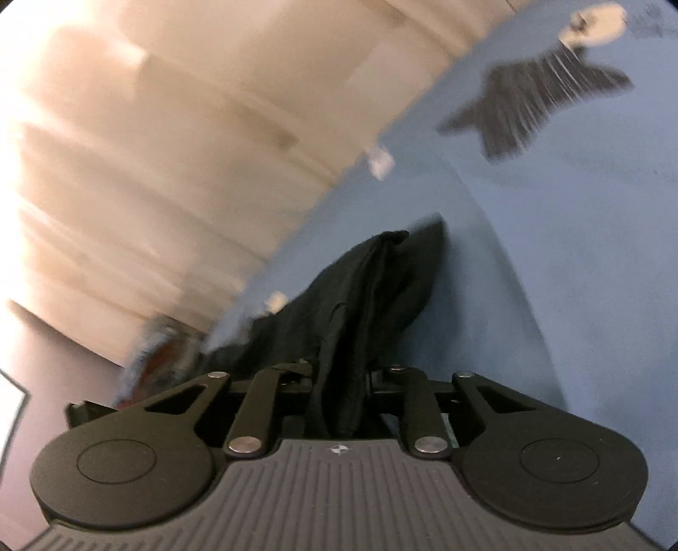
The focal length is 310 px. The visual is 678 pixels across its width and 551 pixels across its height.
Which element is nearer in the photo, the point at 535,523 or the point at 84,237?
the point at 535,523

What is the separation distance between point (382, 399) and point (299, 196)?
0.611 metres

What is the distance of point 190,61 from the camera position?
446 mm

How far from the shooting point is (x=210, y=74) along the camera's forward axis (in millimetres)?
471

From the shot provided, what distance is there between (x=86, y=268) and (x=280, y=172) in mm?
631

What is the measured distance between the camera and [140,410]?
62 millimetres

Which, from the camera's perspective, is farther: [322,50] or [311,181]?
[311,181]

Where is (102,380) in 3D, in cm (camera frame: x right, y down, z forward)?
(-87.6, 37.1, 92.4)

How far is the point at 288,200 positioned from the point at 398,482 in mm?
656

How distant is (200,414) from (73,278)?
1007 millimetres

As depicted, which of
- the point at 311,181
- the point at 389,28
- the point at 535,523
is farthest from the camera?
the point at 311,181

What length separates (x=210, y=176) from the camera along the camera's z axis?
1.983 feet

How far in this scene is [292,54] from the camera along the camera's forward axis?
1.533ft

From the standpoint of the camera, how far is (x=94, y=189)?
0.572 metres

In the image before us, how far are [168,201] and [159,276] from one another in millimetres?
227

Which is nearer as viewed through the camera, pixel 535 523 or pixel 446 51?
pixel 535 523

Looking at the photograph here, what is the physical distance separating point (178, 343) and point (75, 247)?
436 millimetres

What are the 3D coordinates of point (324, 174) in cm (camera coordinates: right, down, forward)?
(-2.4, -21.8, 63.0)

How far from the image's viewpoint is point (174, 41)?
1.352 feet

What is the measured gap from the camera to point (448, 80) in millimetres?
451

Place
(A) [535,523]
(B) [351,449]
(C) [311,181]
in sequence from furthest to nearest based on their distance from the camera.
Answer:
(C) [311,181]
(B) [351,449]
(A) [535,523]

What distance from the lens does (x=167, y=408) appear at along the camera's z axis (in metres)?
0.072

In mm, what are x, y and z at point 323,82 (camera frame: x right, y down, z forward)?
(-23, -364, 507)
